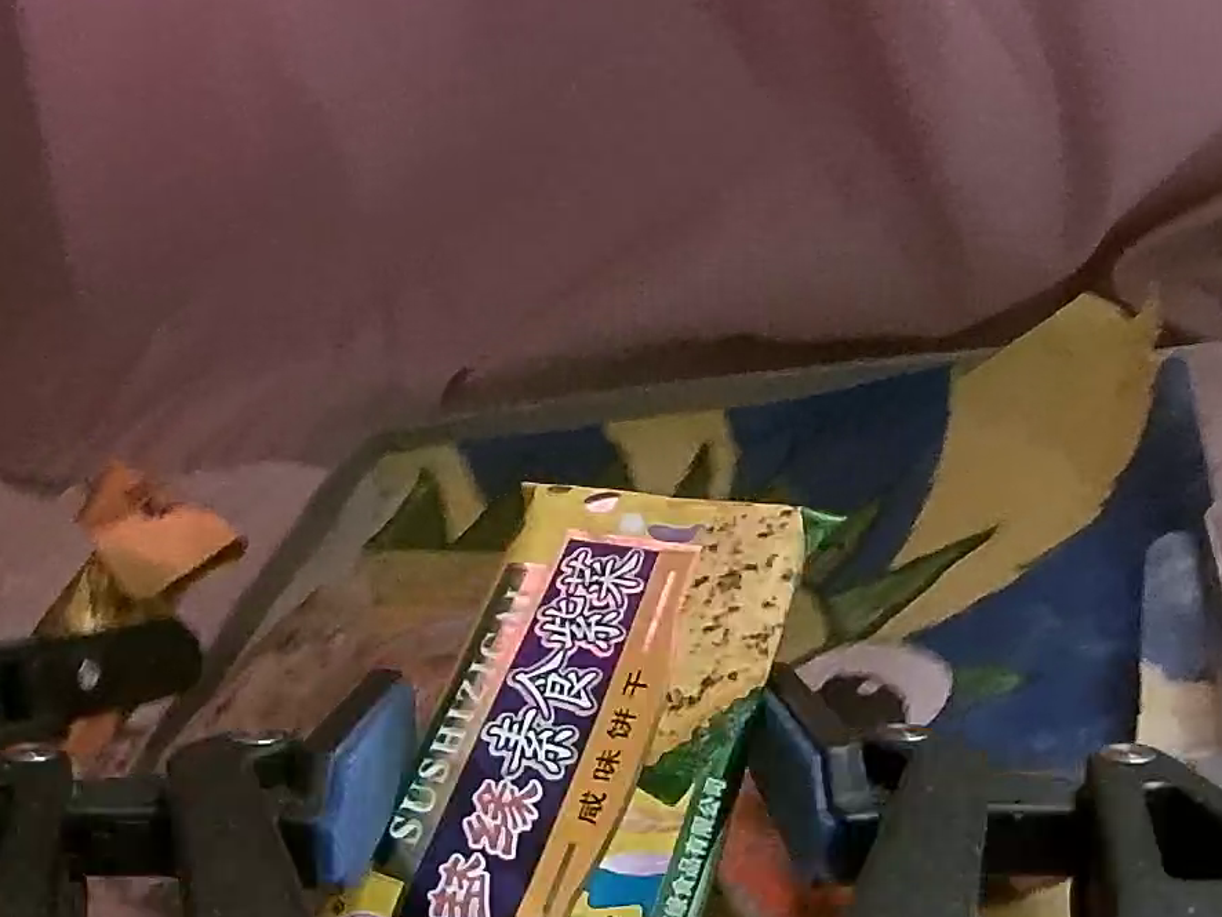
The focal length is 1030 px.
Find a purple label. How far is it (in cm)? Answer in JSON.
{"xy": [472, 877], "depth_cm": 11.4}
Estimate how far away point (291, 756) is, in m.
0.103
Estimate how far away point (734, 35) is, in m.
0.496
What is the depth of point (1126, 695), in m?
0.259
